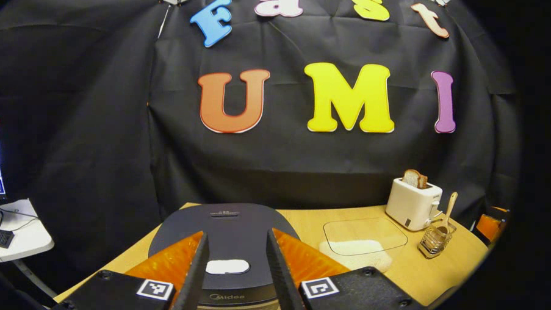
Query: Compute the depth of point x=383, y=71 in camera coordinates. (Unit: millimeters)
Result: 572 mm
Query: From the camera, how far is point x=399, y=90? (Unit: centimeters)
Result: 57.0 cm
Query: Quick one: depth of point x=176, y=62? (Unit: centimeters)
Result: 73.6 cm
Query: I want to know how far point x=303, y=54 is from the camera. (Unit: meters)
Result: 0.634 m
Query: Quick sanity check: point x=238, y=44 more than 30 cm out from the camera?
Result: yep
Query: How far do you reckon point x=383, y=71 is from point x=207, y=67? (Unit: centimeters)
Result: 72.6 cm
